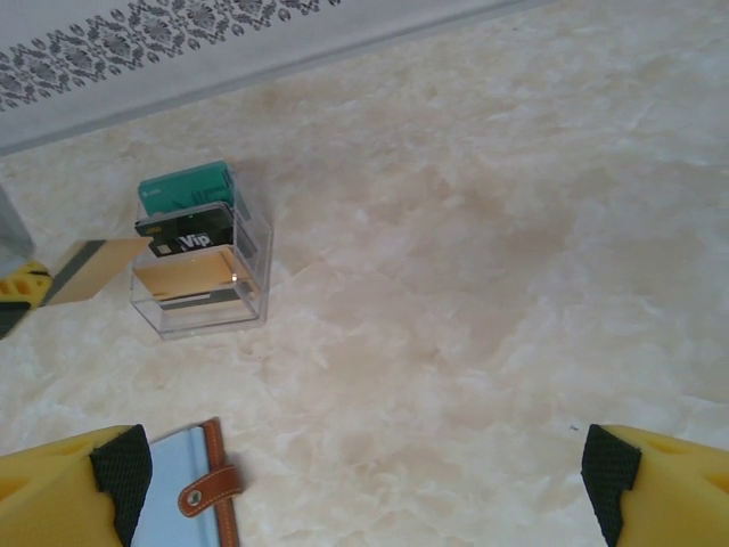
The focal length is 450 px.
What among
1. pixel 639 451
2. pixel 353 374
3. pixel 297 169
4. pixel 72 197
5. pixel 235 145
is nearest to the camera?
pixel 639 451

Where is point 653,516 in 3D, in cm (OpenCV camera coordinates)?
(4.7, 3.9, 7.2)

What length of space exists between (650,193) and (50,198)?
65.1 cm

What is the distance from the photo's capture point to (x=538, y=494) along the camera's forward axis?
0.868 ft

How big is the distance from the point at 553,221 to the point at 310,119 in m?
0.270

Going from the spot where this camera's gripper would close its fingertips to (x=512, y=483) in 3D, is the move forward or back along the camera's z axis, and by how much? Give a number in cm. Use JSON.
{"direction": "forward", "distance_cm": 17.8}

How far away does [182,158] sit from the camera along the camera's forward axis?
50.9 centimetres

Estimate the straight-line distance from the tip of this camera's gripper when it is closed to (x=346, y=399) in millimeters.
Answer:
240

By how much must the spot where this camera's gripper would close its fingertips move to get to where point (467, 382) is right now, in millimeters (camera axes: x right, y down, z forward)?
(69, 36, 212)

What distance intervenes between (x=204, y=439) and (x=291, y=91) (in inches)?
14.57

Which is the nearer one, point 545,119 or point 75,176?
point 545,119

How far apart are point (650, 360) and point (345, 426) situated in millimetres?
204

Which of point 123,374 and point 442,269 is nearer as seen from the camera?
point 442,269

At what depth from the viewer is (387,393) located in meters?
0.319

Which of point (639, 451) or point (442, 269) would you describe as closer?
point (639, 451)

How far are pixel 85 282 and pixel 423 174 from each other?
270mm

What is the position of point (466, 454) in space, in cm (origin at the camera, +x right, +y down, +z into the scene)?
(6.5, 11.3, 28.6)

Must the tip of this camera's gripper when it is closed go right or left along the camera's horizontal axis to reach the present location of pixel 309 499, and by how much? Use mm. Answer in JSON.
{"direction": "left", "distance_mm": 39}

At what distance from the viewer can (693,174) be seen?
31.8 centimetres

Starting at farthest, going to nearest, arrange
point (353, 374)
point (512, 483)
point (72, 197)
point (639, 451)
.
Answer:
point (72, 197) → point (353, 374) → point (512, 483) → point (639, 451)

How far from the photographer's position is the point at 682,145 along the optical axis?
33.0cm

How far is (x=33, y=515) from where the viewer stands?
6.3cm

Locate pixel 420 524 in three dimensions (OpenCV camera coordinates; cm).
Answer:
(3.5, 15.3, 27.7)

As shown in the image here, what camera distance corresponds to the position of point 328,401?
13.02 inches

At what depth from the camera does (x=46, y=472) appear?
7.1 cm

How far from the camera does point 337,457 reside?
0.311m

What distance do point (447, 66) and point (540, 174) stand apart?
16.3 cm
